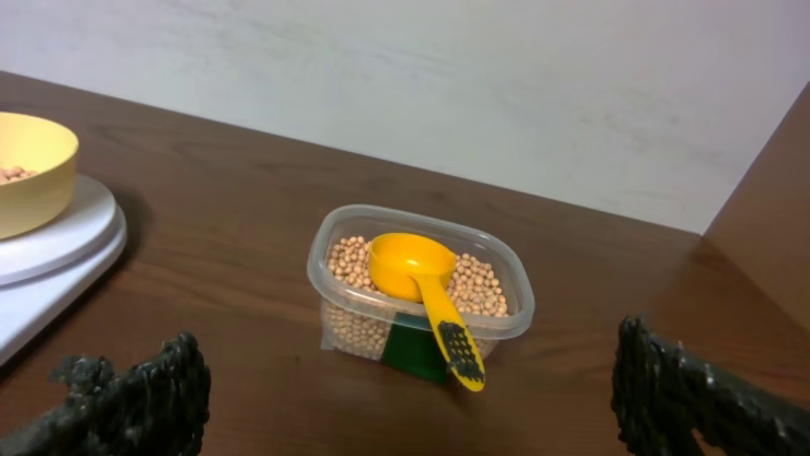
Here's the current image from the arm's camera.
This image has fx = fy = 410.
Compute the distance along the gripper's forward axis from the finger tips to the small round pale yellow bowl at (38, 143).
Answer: Approximately 22.8cm.
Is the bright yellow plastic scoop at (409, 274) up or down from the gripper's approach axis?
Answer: Down.
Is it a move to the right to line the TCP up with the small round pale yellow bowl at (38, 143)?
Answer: Nope.
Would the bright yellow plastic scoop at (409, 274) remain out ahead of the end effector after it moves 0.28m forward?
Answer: Nope.
